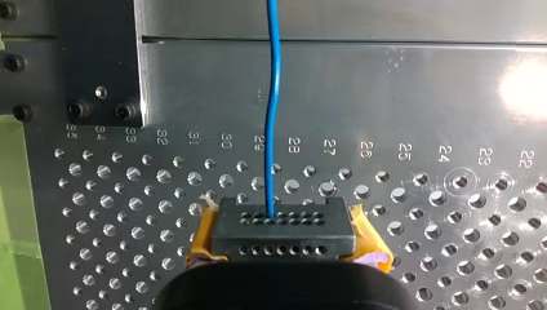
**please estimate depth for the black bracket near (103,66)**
approx. 224 mm

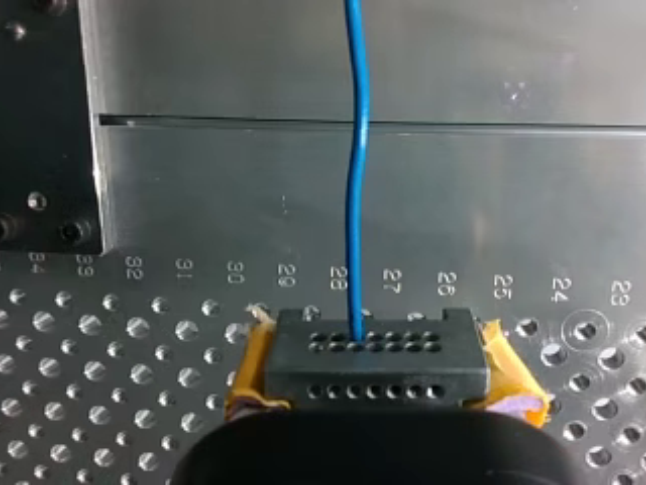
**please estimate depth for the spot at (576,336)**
approx. 214 mm

